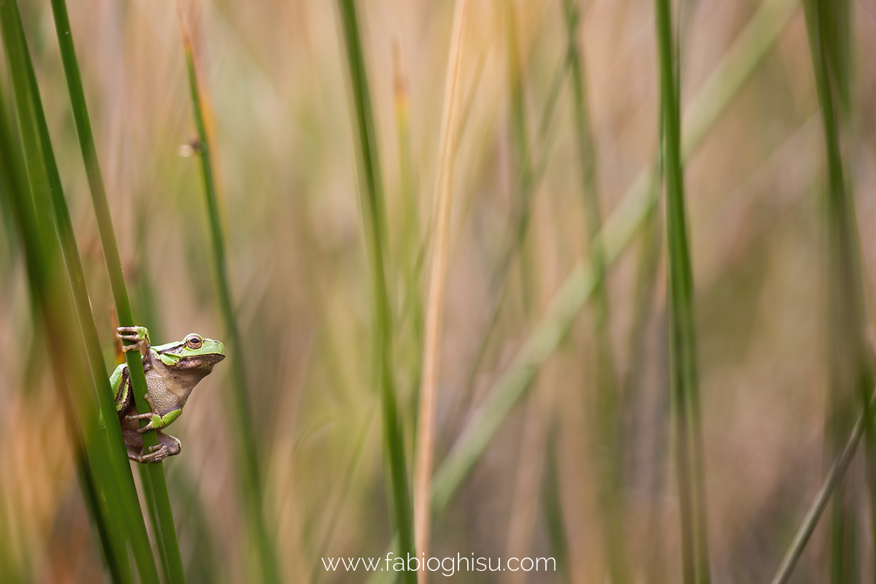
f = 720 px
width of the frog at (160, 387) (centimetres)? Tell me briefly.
The frog at (160, 387) is roughly 2.1 cm across.

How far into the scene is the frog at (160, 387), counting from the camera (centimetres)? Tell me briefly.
The depth of the frog at (160, 387) is 19.8 cm.

